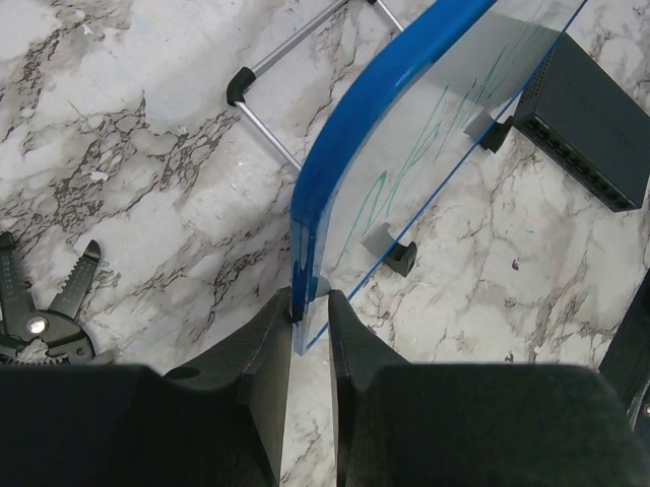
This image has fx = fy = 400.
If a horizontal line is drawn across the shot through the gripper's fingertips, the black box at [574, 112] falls above it.
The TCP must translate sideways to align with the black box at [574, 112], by 22.7 centimeters to the right.
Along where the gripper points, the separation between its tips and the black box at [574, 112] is 23.9 centimeters.
